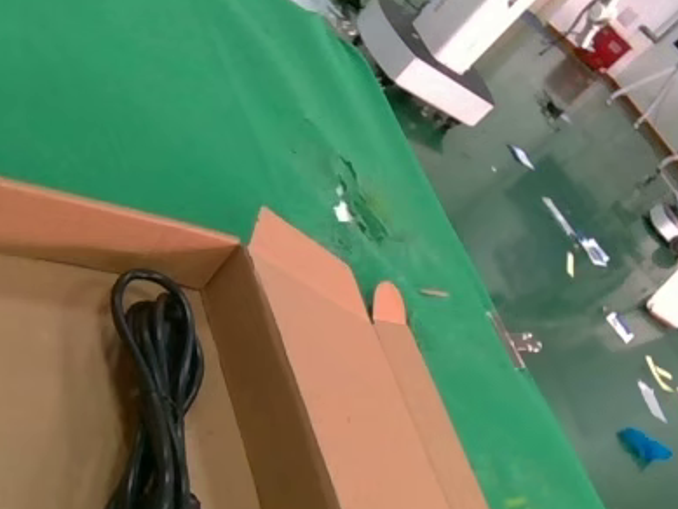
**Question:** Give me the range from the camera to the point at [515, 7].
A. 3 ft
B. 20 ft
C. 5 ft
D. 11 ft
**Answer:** D

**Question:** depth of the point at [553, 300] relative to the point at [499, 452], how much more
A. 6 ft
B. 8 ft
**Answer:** B

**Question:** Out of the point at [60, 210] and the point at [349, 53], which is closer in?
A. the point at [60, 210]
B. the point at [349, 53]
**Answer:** A

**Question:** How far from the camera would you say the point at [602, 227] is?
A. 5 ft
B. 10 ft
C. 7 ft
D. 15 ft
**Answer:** D

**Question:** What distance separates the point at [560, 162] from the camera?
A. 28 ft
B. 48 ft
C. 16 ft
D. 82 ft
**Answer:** C

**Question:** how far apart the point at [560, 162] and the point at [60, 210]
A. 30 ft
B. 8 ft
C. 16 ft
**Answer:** C

